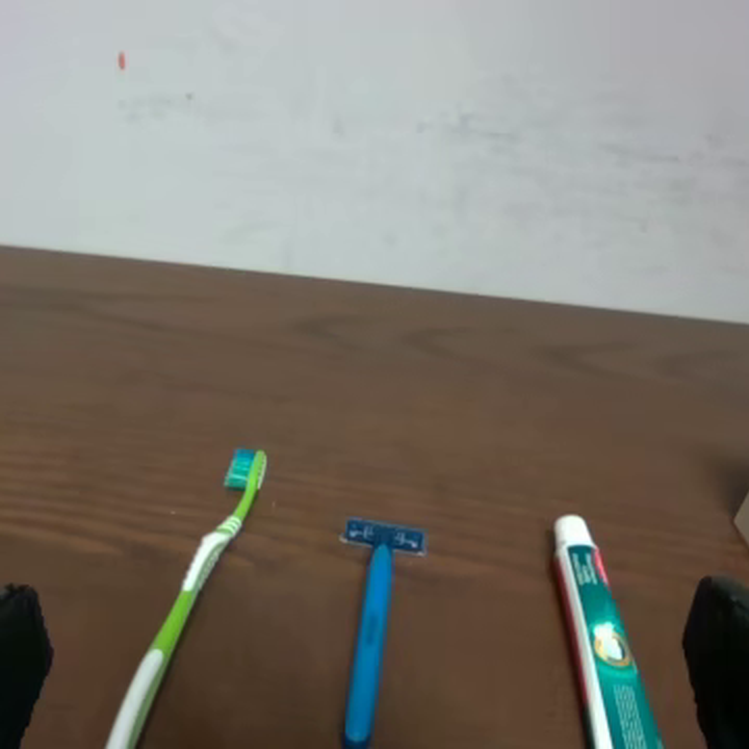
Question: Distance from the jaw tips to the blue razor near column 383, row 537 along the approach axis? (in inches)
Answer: Approx. 7.6in

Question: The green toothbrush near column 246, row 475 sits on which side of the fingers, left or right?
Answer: Left

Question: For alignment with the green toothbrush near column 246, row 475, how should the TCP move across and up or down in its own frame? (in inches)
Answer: 2.2in to the left, then 5.3in down

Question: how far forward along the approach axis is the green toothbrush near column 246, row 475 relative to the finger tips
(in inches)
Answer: Approx. 9.0in

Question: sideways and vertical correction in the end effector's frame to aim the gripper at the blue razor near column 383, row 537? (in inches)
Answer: 0.6in to the right, then 5.7in down

